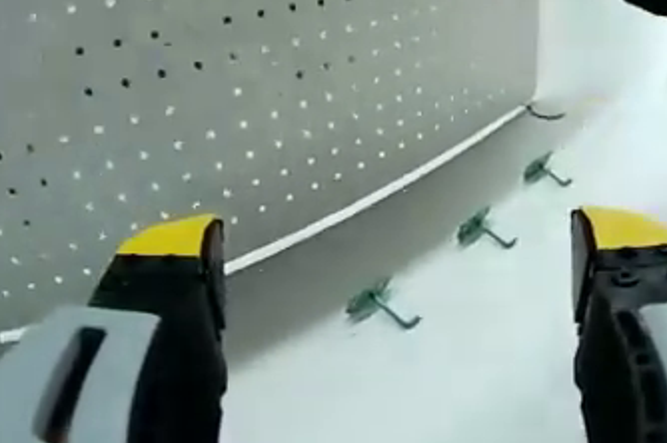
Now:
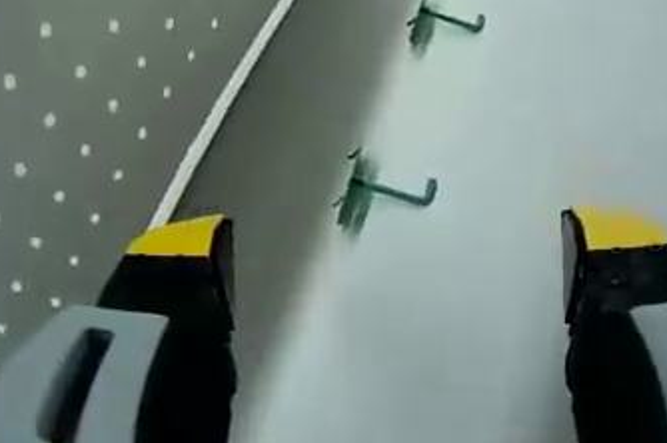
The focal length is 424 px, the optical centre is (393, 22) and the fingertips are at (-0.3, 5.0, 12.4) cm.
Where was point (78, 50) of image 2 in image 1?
[223, 150]
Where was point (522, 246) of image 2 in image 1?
[469, 376]
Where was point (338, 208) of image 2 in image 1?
[351, 304]
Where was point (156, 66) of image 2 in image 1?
[263, 190]
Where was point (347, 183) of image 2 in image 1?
[367, 293]
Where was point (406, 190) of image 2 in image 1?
[400, 316]
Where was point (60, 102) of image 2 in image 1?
[197, 171]
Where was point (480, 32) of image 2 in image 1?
[509, 249]
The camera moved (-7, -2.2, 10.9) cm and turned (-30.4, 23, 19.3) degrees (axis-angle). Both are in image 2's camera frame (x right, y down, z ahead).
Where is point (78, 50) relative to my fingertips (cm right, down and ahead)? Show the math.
Match in image 1: (223, 150)
Lens distortion: too large to triangulate
Depth ≈ 14.1 cm
Right of the camera ≈ -13.2 cm
Down from the camera ≈ 1.2 cm
From the fingertips = (right, down, depth) − fingertips = (-13.2, 1.2, 14.1) − (-0.3, 5.0, 12.4) = (-12.9, -3.8, 1.7) cm
Between the fingers? no
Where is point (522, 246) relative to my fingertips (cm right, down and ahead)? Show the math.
Match in image 1: (469, 376)
Lens distortion: too large to triangulate
Depth ≈ 17.3 cm
Right of the camera ≈ 6.1 cm
Down from the camera ≈ 10.6 cm
From the fingertips = (right, down, depth) − fingertips = (6.1, 10.6, 17.3) − (-0.3, 5.0, 12.4) = (6.4, 5.6, 4.9) cm
Between the fingers? no
